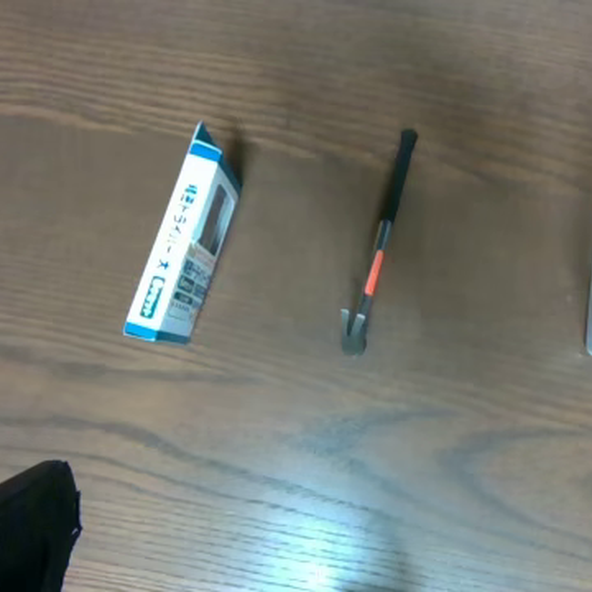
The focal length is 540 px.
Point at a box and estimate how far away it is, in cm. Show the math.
Location: (191, 237)
Edge pixels: (154, 341), (221, 155)
Size in pixels = √((221 - 154)² + (341 - 155)²) = 198 px
Real size ≈ 12.9 cm
Depth = focal length × real size / size in pixels = 540 × 12.9 / 198 = 35.2 cm
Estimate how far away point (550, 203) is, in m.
0.426
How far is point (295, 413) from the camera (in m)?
0.401
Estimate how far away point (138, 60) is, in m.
0.451
